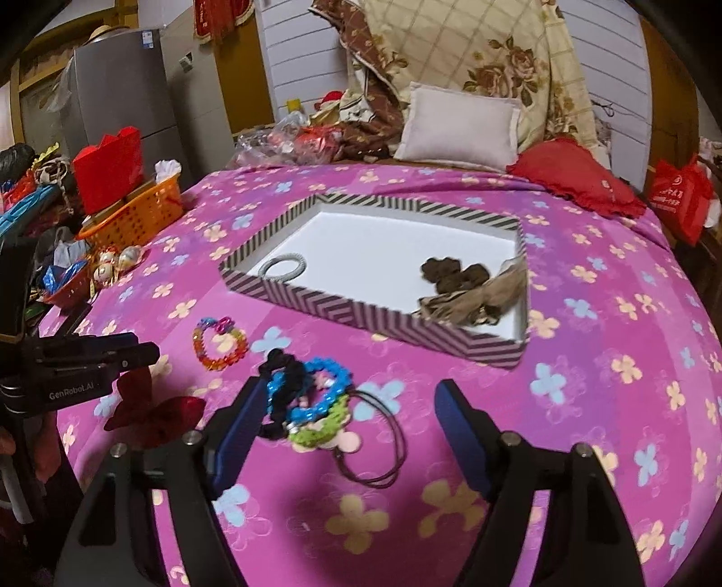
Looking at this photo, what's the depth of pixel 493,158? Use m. 0.672 m
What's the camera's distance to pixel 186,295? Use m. 0.339 m
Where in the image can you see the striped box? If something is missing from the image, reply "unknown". 361,312
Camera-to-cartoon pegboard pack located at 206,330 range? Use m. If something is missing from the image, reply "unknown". unknown
